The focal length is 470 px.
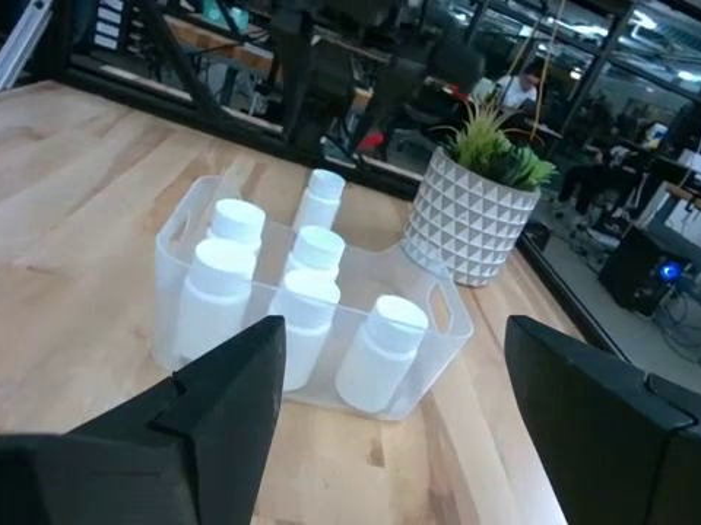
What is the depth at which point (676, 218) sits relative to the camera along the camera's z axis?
3342 mm

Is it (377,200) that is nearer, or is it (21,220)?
(21,220)

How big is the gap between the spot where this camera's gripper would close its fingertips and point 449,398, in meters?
0.28

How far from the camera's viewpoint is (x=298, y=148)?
0.72 m

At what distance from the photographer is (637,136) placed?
357.3cm

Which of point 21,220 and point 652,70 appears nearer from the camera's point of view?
point 21,220

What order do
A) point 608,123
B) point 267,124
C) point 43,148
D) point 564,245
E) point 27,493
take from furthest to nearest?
point 608,123 → point 564,245 → point 267,124 → point 43,148 → point 27,493

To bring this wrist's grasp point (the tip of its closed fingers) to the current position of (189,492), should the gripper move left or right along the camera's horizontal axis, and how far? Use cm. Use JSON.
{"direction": "left", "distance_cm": 3.3}

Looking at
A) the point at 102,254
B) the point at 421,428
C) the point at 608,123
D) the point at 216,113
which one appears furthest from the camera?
the point at 608,123

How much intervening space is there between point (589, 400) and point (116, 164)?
0.54 m

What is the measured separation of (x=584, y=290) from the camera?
3154 millimetres

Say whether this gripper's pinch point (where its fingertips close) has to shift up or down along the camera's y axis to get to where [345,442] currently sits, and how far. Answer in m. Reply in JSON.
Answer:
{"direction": "down", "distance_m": 0.092}

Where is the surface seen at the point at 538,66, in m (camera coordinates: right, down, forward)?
(1.660, -1.736, 4.139)

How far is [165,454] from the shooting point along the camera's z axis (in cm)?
5.3

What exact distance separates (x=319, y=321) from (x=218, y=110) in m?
0.53

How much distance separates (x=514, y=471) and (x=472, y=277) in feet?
0.87

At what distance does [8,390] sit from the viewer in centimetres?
24.5

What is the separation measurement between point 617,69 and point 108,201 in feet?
15.55

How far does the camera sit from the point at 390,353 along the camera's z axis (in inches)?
11.29

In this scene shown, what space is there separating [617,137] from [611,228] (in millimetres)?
721

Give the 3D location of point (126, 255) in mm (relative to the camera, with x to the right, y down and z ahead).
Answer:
(-177, -5, 378)

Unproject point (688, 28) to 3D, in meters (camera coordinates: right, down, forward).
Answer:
(2.994, -2.075, 4.092)

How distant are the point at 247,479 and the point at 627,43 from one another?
5.29 meters

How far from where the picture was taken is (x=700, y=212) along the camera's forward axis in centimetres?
326.4

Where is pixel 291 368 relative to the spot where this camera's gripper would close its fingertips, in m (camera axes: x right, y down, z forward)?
(-0.048, 0.045, 0.179)

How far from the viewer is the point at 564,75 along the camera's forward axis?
13.670 ft
